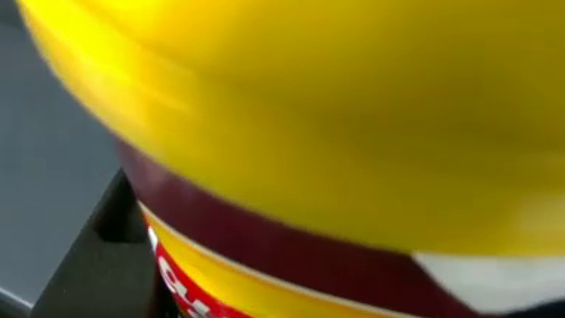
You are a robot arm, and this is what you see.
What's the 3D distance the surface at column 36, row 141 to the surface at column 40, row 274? About 70 millimetres
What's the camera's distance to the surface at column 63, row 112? About 252 millimetres
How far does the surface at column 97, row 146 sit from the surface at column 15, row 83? About 66 millimetres
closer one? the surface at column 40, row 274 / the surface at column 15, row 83 The surface at column 40, row 274
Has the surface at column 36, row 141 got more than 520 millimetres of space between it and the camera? No
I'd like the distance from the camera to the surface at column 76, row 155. About 239 millimetres
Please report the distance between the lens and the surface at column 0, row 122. About 244 millimetres
